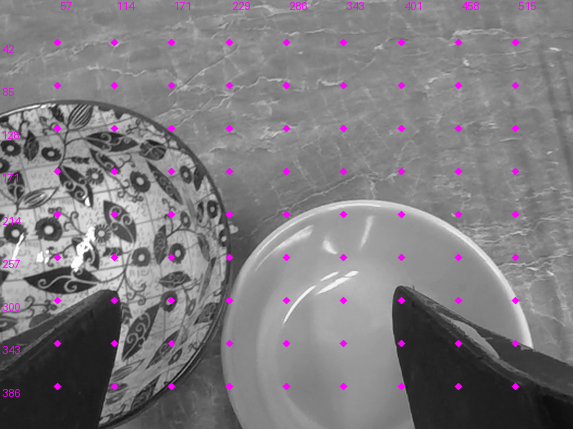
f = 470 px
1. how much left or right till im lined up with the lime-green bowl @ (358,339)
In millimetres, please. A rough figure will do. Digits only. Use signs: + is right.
45
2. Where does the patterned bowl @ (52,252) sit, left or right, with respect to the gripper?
left
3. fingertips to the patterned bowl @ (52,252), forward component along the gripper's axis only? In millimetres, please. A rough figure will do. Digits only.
46
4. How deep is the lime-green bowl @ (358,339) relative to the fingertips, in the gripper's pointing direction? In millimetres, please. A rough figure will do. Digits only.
19
